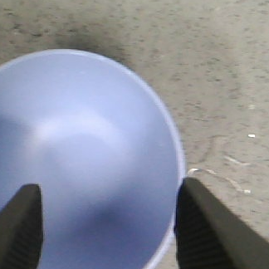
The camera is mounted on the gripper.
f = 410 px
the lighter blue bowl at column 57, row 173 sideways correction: 0.038m left
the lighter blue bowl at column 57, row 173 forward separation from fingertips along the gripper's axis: 0.164m
